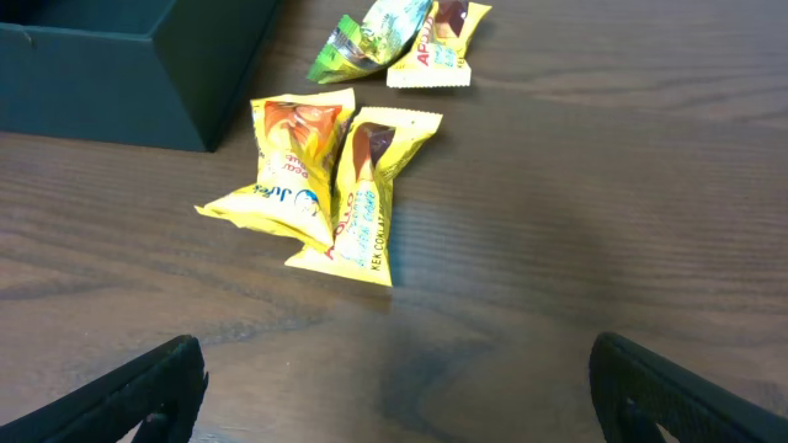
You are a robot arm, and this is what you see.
- Is the green packet @ (365, 44) sitting left or right of the fingertips?
- Left
- on the wrist cam picture how far up or down is the green packet @ (365, 44) from where the fingers aim
- 6.7 cm up
- Distance from the jaw tips to the yellow packet @ (389, 131) along the approach axis?
- 14.9 cm
- Given the gripper's current pointing direction, how far ahead of the fingertips is the green packet @ (365, 44)?
- 21.0 cm
- wrist cam says up or down from the gripper's centerline for the yellow packet @ (389, 131)?
- Up
